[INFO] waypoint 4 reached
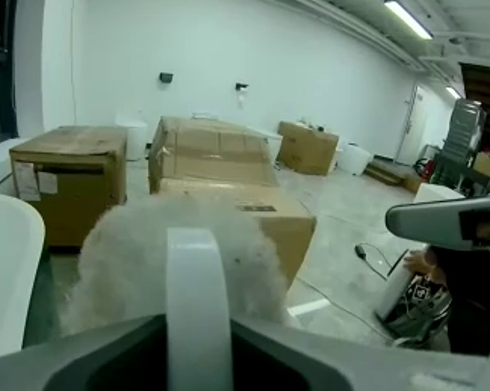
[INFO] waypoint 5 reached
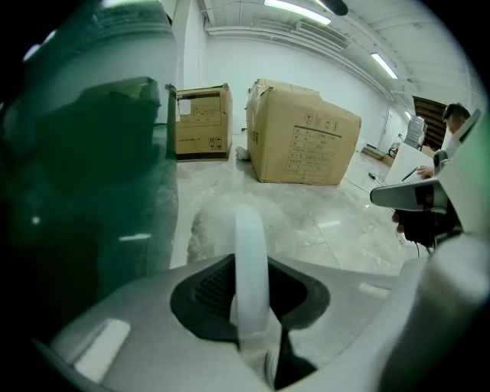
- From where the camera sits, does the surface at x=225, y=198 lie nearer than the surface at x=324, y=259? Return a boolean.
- false
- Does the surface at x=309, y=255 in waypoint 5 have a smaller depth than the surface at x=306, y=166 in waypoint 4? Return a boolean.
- true
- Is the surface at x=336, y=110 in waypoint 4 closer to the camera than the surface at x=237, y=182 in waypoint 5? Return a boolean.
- false
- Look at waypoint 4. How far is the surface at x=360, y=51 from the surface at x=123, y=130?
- 4.43m
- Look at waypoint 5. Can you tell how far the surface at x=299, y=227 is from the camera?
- 0.38m
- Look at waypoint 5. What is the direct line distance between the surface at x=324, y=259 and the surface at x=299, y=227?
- 0.13m
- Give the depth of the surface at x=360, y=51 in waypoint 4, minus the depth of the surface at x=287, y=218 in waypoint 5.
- 3.38m
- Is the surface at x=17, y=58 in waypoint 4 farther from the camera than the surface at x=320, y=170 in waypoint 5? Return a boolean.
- true
